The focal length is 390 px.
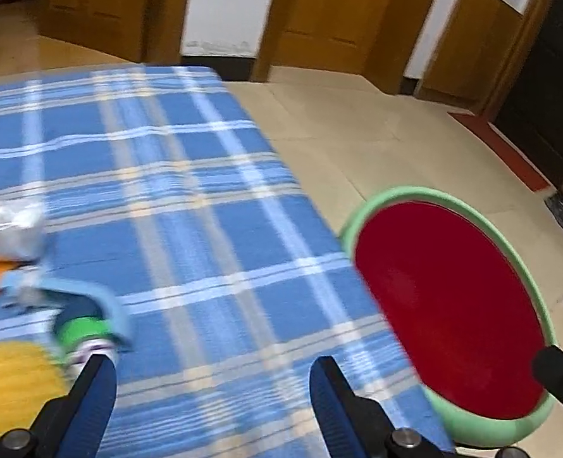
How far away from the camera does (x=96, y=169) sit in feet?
0.803

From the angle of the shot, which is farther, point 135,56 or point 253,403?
point 135,56

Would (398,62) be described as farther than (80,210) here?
Yes

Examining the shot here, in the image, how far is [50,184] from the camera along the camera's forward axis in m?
0.224

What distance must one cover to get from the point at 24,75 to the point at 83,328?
177.4 centimetres

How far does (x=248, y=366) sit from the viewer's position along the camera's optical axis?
0.594ft

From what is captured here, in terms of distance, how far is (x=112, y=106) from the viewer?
30.3 centimetres

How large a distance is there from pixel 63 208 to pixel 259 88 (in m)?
1.631

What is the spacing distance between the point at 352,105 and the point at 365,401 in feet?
6.374

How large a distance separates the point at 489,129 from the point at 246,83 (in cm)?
185.1

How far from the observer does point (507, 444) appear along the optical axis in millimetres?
206

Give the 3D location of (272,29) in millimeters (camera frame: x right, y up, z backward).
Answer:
(-8, 894, -1587)

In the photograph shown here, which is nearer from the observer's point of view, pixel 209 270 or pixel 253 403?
pixel 253 403

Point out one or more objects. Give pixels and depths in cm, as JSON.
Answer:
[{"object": "blue checked table", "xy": [197, 198], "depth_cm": 25.0}]

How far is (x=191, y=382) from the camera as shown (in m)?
0.166

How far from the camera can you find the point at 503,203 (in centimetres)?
171.4

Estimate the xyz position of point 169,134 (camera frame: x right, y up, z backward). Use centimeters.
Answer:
(-8.6, 7.6, -29.2)

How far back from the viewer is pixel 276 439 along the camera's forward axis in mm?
158
